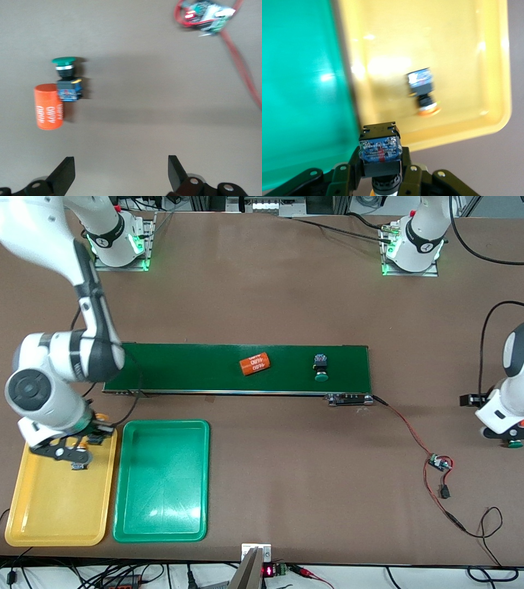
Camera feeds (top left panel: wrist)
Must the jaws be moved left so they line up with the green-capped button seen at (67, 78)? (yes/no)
yes
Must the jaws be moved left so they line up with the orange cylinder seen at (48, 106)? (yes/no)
yes
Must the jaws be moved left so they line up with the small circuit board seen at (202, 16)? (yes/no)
no
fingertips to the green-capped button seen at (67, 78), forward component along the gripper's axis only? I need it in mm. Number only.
124
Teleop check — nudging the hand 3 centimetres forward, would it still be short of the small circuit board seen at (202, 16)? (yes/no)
yes
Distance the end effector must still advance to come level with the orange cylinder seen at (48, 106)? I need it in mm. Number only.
128
